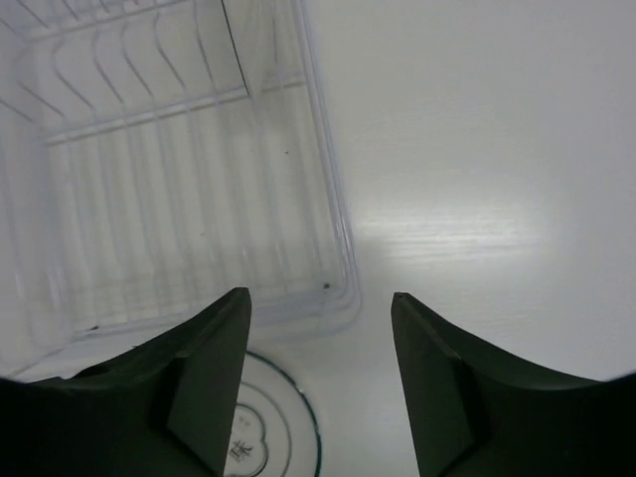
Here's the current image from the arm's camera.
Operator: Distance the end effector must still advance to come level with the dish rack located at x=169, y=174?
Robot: 21.6 centimetres
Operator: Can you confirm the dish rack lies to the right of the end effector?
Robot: no
